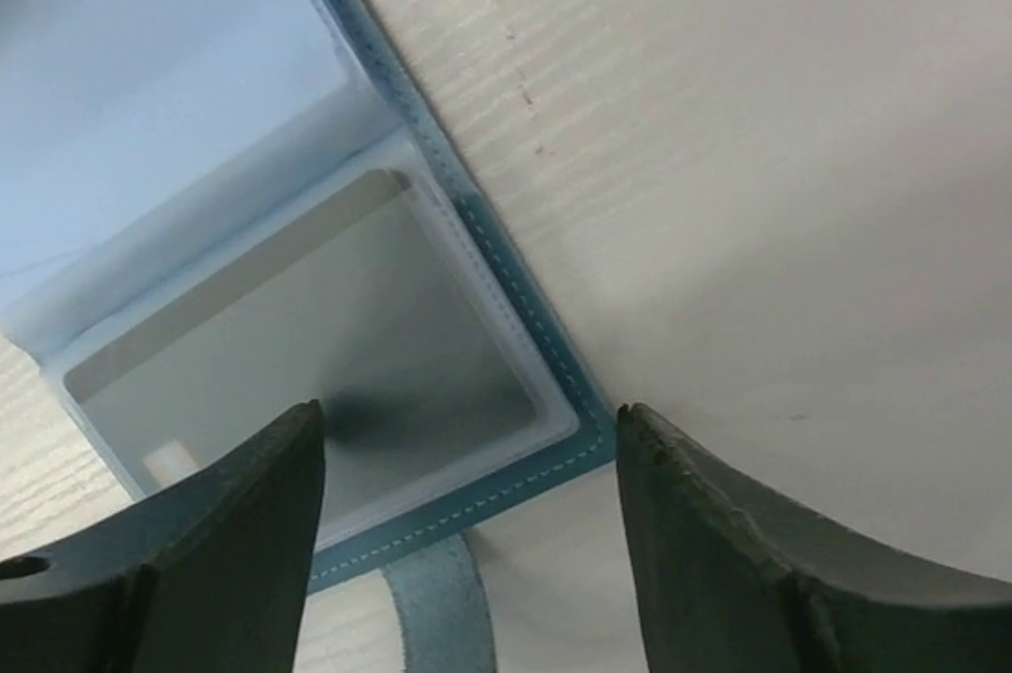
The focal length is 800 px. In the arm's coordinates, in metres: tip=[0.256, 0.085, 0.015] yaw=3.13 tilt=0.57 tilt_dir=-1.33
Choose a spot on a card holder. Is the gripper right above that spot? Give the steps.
Card holder: at (92, 57)
Where the gripper would land: (469, 412)
Gap right in the picture ≈ -0.068 m
Gap up in the picture ≈ 0.064 m
Picture right, in the arm's axes = (cos(yaw), sin(yaw)) = (cos(3.13), sin(3.13)) = (-1.000, 0.012)
Picture up, in the arm's axes = (-sin(yaw), cos(yaw)) = (-0.012, -1.000)
Move = gap right × picture right + gap up × picture up = -0.068 × (-1.000, 0.012) + 0.064 × (-0.012, -1.000) = (0.067, -0.065) m
Goal = tip + move = (0.256, 0.085) + (0.067, -0.065) = (0.323, 0.020) m
Distance to move = √(0.067² + (-0.065)²) = 0.093 m
Lined up (within 0.02 m)? 0.093 ≥ 0.02, so no
